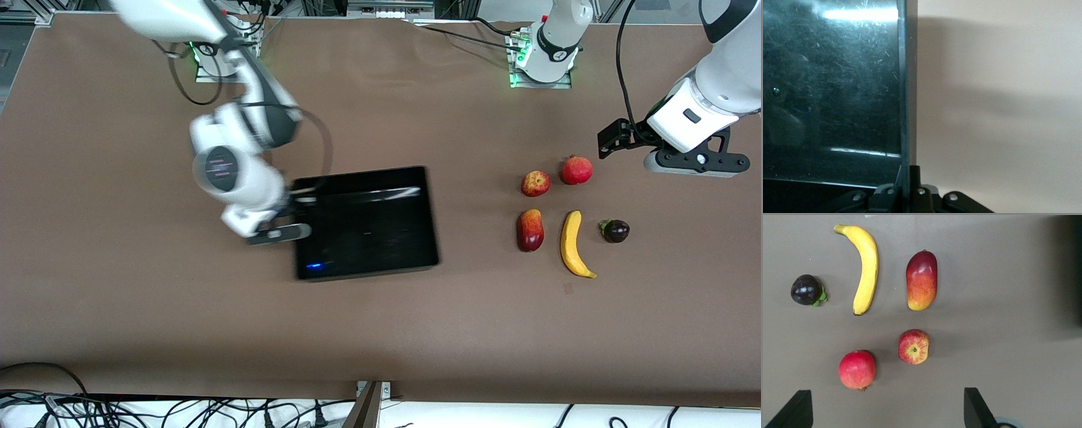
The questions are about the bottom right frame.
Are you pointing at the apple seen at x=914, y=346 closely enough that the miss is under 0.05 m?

No.

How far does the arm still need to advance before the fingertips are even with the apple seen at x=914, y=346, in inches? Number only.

13.9

